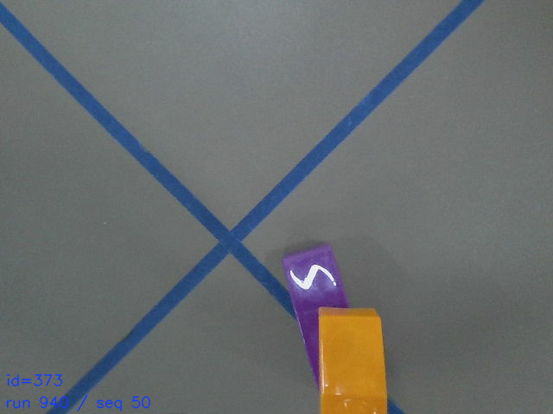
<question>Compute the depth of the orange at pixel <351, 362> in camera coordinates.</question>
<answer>Somewhere near 19.3 cm.</answer>
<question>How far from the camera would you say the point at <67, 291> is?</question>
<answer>Somewhere near 27.0 cm.</answer>
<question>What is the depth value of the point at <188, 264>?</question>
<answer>About 26.4 cm.</answer>
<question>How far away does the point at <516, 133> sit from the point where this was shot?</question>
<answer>The camera is 24.7 cm from the point at <516, 133>.</answer>
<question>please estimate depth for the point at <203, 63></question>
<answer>Estimated at 26.0 cm.</answer>
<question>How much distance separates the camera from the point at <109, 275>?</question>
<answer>Somewhere near 26.8 cm.</answer>
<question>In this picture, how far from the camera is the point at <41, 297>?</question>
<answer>Maybe 27.1 cm.</answer>
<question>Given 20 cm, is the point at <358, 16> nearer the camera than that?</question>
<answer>Nope</answer>
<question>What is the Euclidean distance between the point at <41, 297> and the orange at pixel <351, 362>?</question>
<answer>~21.2 cm</answer>
